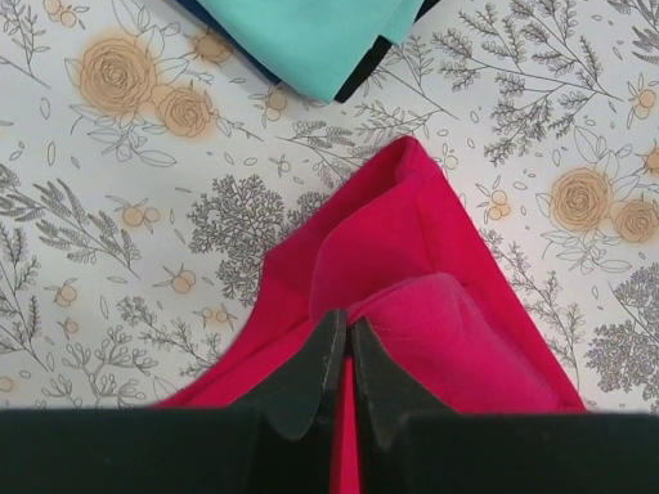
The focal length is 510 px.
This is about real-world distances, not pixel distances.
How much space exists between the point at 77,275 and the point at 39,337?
45 mm

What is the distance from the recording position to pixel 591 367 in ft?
1.041

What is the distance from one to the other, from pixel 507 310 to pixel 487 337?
0.089 feet

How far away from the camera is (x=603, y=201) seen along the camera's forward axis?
303 mm

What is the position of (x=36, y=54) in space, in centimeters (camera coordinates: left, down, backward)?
(15.9, -10.5, -28.2)

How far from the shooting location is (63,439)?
3.2 cm

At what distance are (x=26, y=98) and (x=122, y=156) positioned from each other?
0.194ft

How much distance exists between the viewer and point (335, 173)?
296 millimetres

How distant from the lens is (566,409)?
1.019 feet

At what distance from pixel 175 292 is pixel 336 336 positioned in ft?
0.670

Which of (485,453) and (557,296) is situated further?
(557,296)

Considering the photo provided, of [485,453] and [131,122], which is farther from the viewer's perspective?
[131,122]

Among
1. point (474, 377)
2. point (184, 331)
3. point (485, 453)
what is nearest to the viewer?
point (485, 453)

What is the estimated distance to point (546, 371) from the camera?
30.6cm

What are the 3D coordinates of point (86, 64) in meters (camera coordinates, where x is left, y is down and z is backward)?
(0.133, -0.100, -0.284)

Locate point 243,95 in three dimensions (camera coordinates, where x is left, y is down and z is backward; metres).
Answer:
(0.048, -0.085, -0.288)

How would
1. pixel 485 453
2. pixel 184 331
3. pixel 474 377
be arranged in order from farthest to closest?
pixel 184 331
pixel 474 377
pixel 485 453

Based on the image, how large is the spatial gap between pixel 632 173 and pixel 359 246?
17.7 cm

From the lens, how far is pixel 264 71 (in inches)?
11.08

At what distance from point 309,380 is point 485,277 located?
22.8cm

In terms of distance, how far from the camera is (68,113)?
11.29 inches

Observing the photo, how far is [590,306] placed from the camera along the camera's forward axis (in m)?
0.312

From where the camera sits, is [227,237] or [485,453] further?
[227,237]
